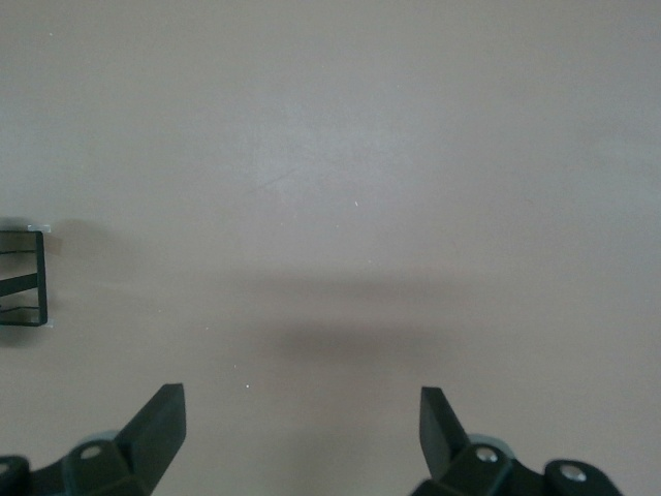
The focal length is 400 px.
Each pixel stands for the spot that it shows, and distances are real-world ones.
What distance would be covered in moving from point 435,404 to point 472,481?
36 mm

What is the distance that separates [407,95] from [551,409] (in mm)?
485

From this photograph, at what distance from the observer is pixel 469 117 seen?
52.2 cm

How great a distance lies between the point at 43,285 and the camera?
1.788 feet

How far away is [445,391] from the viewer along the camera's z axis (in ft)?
1.861

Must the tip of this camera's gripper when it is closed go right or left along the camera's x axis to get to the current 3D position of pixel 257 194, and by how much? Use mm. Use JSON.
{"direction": "left", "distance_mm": 90}

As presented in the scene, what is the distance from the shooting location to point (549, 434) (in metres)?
0.574

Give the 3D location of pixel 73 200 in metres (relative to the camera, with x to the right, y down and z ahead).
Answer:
(-0.351, -0.066, 0.536)

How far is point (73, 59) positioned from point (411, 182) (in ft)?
1.538

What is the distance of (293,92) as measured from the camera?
518 mm

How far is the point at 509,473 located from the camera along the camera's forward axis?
0.325 feet

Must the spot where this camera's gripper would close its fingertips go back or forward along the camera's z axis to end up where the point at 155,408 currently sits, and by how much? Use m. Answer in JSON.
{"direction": "back", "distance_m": 0.036}

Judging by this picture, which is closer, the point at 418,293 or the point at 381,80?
the point at 381,80

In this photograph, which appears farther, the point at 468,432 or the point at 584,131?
the point at 468,432

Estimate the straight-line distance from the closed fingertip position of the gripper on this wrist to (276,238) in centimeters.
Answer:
39.1

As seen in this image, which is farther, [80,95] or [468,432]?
[468,432]

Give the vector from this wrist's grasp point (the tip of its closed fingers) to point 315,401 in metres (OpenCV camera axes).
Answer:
(-0.014, 0.157, 0.405)

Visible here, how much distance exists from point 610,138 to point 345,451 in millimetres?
564

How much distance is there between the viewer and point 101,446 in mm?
120

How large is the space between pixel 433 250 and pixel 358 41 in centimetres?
28.9

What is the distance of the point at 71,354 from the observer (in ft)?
1.842

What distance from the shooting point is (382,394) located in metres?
0.568

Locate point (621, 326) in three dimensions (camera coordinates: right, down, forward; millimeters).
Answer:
(404, 107, 555)

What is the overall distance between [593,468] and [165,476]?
0.643 meters

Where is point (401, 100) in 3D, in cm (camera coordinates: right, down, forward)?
(8.9, -19.4, 51.9)
